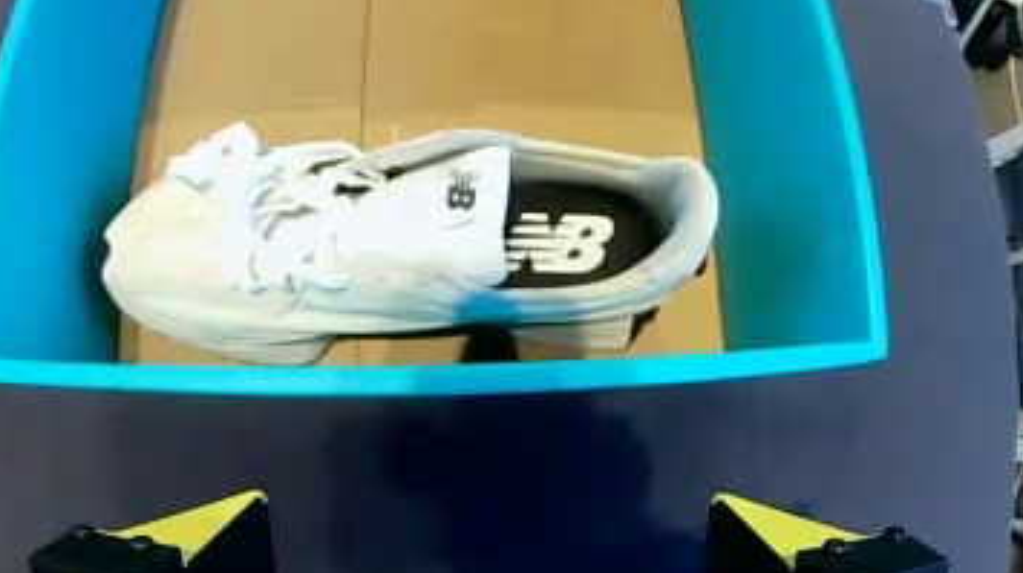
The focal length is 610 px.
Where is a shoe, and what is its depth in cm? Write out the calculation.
Pixel: (257, 254)
Edge pixels: (407, 333), (411, 143)
Span in pixels = √((411 - 407)² + (333 - 143)²) = 190 px
True span ≈ 7.6 cm
Distance = focal length · true span / span in pixels = 610 · 7.6 / 190 = 24.4 cm
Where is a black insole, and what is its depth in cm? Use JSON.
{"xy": [572, 237], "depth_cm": 28.7}
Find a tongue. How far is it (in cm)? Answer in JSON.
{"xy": [430, 217], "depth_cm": 21.7}
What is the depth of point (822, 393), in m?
0.348
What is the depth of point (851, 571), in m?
0.073
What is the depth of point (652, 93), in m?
0.360
